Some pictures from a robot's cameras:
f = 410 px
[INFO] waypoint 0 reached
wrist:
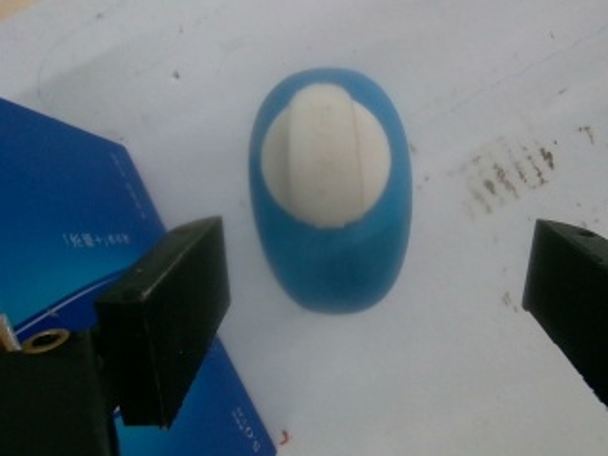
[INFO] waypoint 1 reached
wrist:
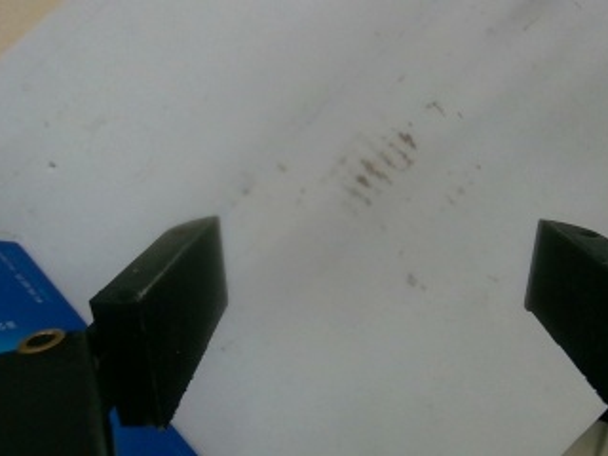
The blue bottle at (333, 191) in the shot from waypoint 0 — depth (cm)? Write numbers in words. Ten centimetres.
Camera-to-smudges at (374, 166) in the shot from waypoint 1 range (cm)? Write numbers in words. Thirty centimetres.
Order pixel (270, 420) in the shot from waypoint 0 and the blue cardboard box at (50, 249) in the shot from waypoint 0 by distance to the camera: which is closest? The blue cardboard box at (50, 249) in the shot from waypoint 0.
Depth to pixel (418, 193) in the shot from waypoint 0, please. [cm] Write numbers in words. Twenty-eight centimetres.
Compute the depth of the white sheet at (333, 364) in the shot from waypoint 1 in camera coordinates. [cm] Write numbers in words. Twenty-nine centimetres.
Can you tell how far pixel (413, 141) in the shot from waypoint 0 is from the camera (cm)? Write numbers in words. Twenty-eight centimetres.
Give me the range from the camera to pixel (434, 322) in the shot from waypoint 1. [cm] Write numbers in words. Twenty-nine centimetres.
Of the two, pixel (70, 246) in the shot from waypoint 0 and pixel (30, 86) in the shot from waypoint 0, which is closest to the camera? Pixel (70, 246) in the shot from waypoint 0.
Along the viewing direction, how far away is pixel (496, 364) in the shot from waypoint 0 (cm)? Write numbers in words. Twenty-eight centimetres.
